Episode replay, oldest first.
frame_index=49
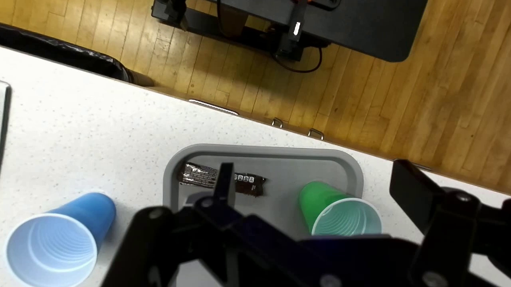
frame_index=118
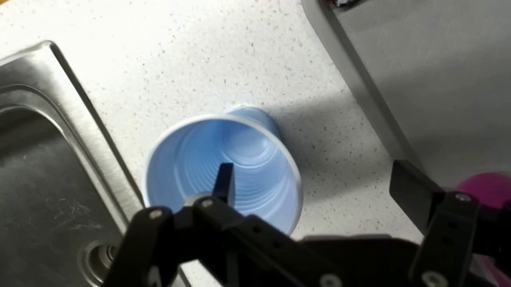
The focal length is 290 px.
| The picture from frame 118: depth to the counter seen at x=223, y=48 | 0.245m. |
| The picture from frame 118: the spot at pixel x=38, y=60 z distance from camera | 0.261m. |
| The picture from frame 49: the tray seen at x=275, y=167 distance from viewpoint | 0.450m. |
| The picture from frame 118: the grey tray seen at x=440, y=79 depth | 0.235m. |
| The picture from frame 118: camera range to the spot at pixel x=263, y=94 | 0.253m. |
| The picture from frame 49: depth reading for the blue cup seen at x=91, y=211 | 0.354m. |
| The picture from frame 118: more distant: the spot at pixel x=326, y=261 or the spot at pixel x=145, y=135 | The spot at pixel x=145, y=135. |
